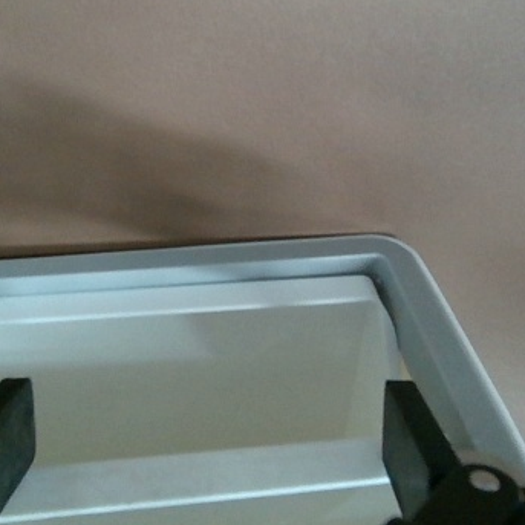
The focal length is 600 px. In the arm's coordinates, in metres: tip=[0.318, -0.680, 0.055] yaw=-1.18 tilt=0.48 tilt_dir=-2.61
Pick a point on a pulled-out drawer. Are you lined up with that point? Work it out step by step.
Pulled-out drawer: pixel (213, 260)
Spot straight below the gripper: (209, 414)
Error right in the picture ≈ 0.003 m
Error up in the picture ≈ 0.011 m
Picture right, in the arm's axes = (cos(yaw), sin(yaw)) = (cos(-1.18), sin(-1.18)) = (0.381, -0.925)
Picture up, in the arm's axes = (-sin(yaw), cos(yaw)) = (0.925, 0.381)
Move = error right × picture right + error up × picture up = 0.003 × (0.381, -0.925) + 0.011 × (0.925, 0.381) = (0.011, 0.001) m
New position = tip + move = (0.318, -0.680) + (0.011, 0.001) = (0.329, -0.679) m
Distance to move = √(0.011² + 0.001²) = 0.011 m
Lined up (within 0.02 m)? 0.011 < 0.02, so yes
